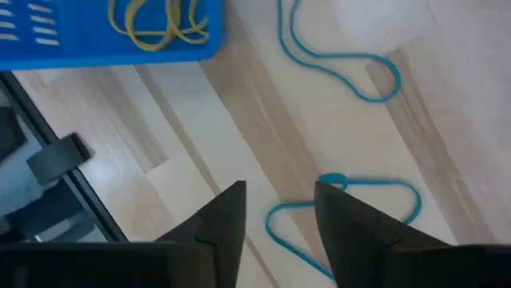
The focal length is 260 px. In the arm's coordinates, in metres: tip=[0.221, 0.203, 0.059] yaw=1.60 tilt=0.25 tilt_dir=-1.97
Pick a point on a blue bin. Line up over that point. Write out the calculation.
Blue bin: at (84, 44)
Where the gripper would land: (296, 146)
Offset right in the picture ≈ -0.155 m
Offset up in the picture ≈ 0.070 m
Picture right, in the arm's axes = (cos(yaw), sin(yaw)) = (cos(1.60), sin(1.60)) = (-0.029, 1.000)
Picture up, in the arm's axes = (-sin(yaw), cos(yaw)) = (-1.000, -0.029)
Move = offset right · picture right + offset up · picture up = -0.155 · (-0.029, 1.000) + 0.070 · (-1.000, -0.029) = (-0.066, -0.157) m
New position = tip + move = (0.221, 0.203) + (-0.066, -0.157) = (0.155, 0.046) m
Length of the move = √((-0.066)² + (-0.157)²) = 0.170 m
Lined up already (within 0.02 m)? 0.170 ≥ 0.02, so no
